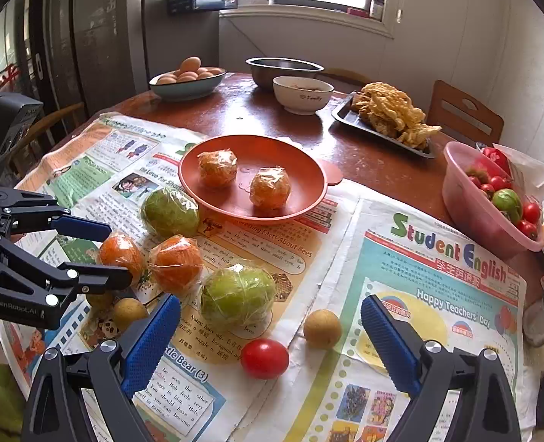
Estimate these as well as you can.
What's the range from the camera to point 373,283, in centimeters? 18
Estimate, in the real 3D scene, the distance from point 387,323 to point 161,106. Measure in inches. 21
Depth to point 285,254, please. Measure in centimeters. 19
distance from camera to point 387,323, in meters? 0.08
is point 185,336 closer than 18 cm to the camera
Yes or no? Yes.
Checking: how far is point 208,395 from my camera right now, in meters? 0.11
